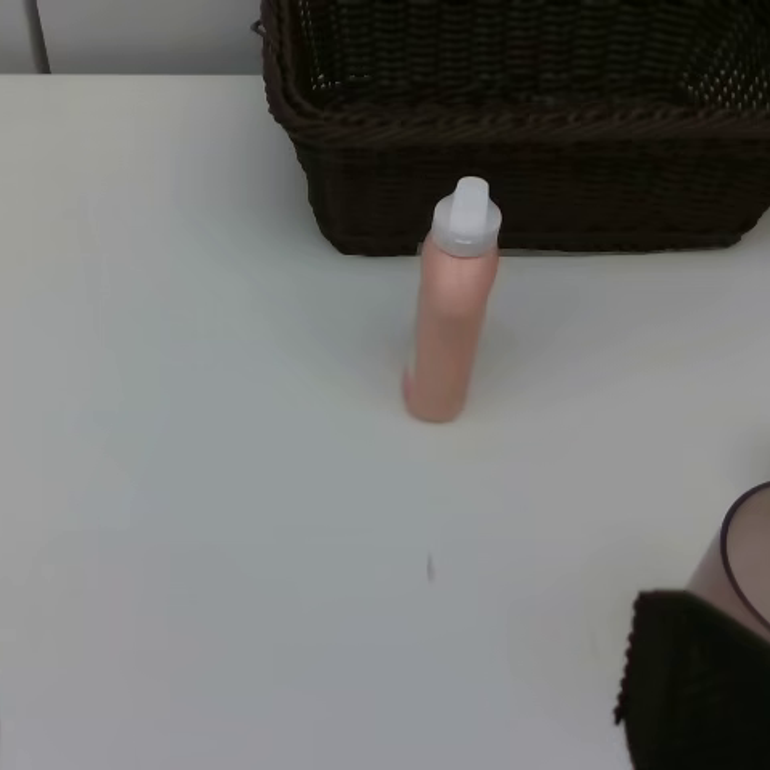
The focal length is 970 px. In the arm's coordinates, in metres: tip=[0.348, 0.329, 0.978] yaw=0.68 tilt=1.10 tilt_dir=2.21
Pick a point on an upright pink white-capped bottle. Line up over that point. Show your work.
Upright pink white-capped bottle: at (449, 313)
Where the gripper would land: below the image
Offset right in the image ≈ 0.084 m
Offset up in the image ≈ 0.232 m
Image right, in the arm's axes = (cos(yaw), sin(yaw)) = (cos(0.68), sin(0.68)) = (0.778, 0.629)
Image up, in the arm's axes = (-sin(yaw), cos(yaw)) = (-0.629, 0.778)
Move = offset right × image right + offset up × image up = 0.084 × (0.778, 0.629) + 0.232 × (-0.629, 0.778) = (-0.081, 0.233) m
Goal = tip + move = (0.348, 0.329) + (-0.081, 0.233) = (0.267, 0.562) m
Distance to move = √((-0.081)² + 0.233²) = 0.247 m
Lined up already (within 0.02 m)? 0.247 ≥ 0.02, so no
